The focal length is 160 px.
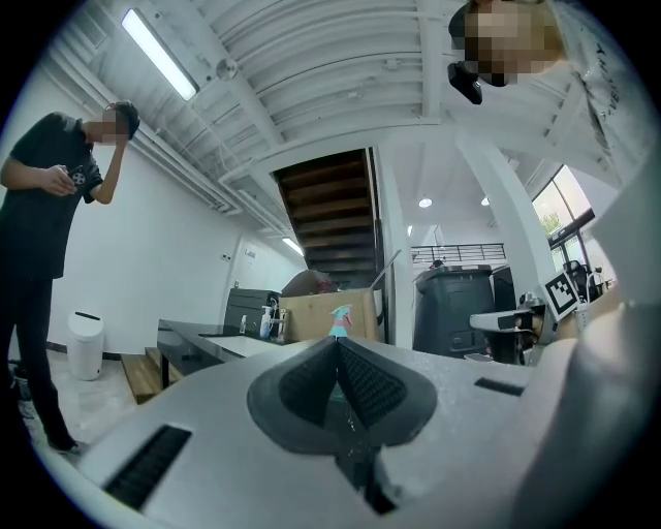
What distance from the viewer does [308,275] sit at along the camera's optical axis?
39.15 inches

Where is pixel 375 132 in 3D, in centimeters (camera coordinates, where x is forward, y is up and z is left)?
(125.2, 127.9, -41.9)

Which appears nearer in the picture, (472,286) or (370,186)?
(472,286)

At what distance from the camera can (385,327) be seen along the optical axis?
1.559 metres

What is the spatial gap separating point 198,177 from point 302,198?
4.997 feet

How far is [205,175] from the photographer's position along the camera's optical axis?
1.871 metres

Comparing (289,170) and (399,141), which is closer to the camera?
(399,141)

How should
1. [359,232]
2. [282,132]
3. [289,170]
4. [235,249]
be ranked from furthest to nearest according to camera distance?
1. [235,249]
2. [359,232]
3. [289,170]
4. [282,132]

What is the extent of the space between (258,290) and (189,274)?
166.6 cm

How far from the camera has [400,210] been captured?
1088mm

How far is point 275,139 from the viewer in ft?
4.681

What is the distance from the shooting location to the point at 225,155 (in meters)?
1.664

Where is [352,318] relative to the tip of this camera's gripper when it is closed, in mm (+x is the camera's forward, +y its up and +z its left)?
(610, -221, -87)

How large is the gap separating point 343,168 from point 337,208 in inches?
20.83

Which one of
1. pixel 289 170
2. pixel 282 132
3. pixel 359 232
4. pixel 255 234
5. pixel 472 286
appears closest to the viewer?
pixel 472 286

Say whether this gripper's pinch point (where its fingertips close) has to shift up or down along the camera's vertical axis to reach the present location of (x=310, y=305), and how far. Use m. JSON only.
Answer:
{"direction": "down", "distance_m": 0.179}

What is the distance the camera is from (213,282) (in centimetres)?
225.8

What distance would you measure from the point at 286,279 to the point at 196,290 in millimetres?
2501

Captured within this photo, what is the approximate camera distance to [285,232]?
10.954 feet

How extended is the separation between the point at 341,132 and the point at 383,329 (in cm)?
209.3

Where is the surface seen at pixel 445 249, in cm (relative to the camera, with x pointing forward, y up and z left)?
(549.5, 49.9, -455.4)

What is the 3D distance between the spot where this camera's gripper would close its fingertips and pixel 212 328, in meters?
0.989

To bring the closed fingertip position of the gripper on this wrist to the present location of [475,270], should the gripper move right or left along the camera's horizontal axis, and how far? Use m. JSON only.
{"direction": "right", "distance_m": 0.956}

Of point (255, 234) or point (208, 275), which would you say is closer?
point (208, 275)

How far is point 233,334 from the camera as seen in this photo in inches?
28.43

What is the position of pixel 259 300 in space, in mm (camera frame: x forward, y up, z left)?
(1203, -319, 608)

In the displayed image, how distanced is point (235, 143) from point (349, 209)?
1778 mm
